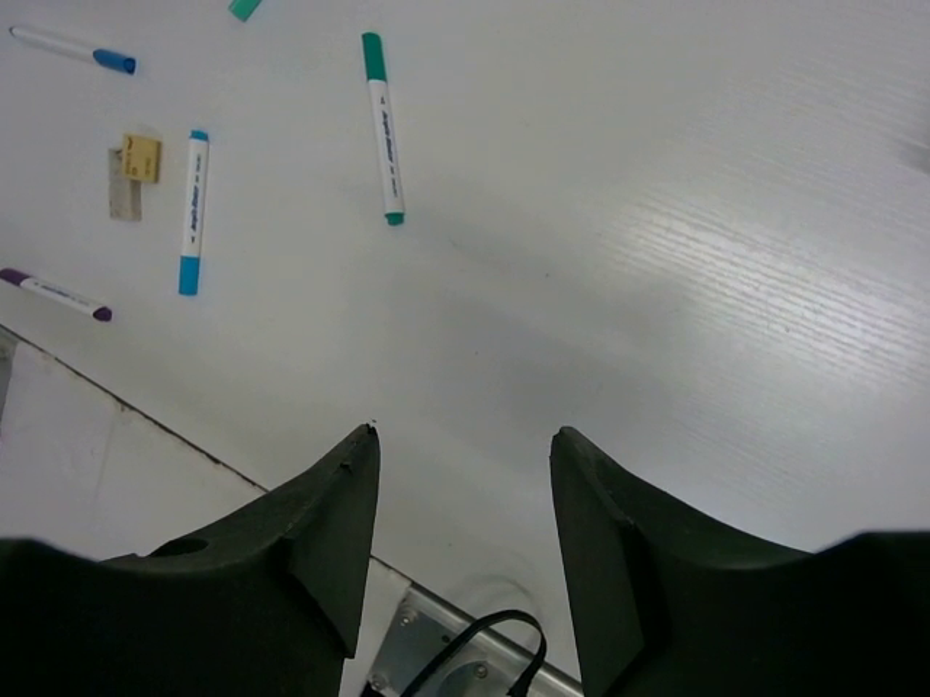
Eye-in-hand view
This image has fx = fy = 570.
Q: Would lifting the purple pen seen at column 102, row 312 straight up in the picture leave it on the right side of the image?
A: no
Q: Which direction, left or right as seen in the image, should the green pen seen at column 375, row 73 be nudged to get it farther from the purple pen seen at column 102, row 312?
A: right
